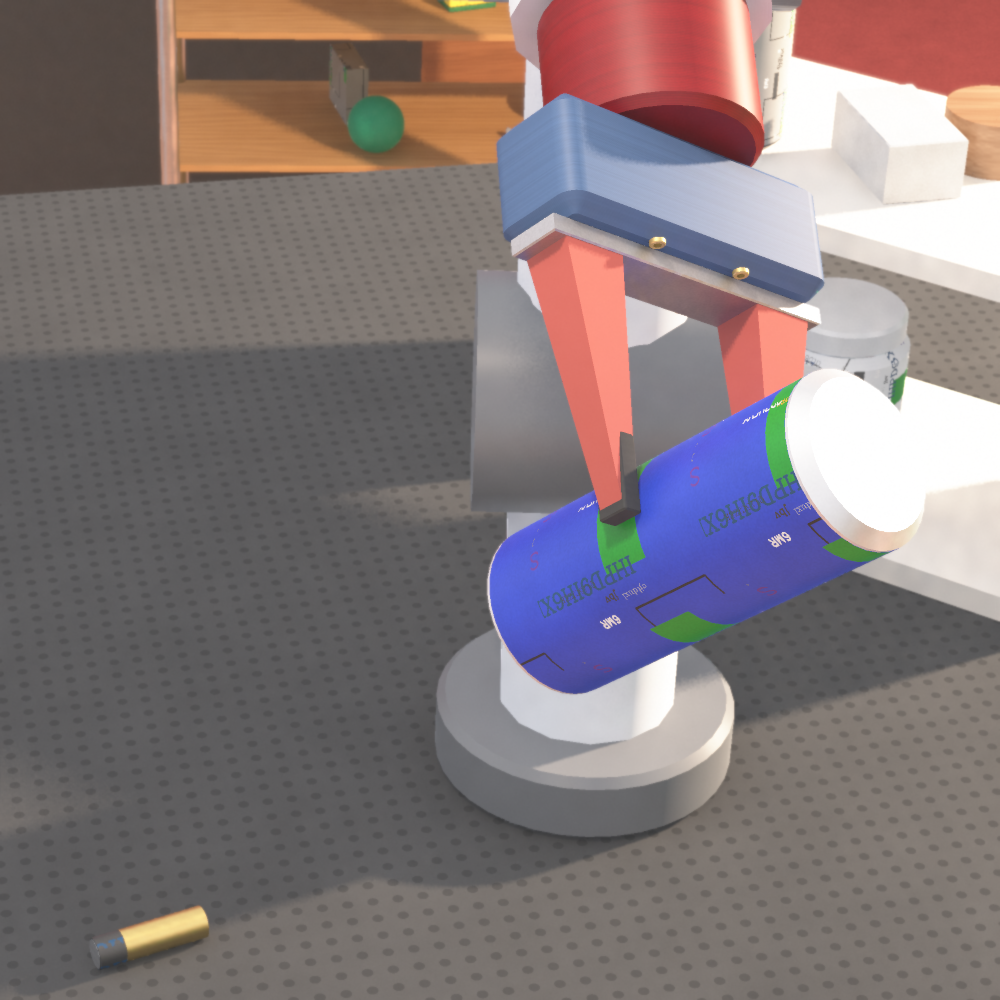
From this vantage point, how far off is the can seen at <711, 534>?
(A) 0.7 metres
(B) 0.4 metres
Answer: A
Check whether the distance from the camera to the box seen at <899, 144> is below 3 metres.
(A) Yes
(B) No
Answer: A
Which one is deeper in the image, the spot at <927, 396> or the spot at <494, 663>?
(A) the spot at <494, 663>
(B) the spot at <927, 396>
Answer: B
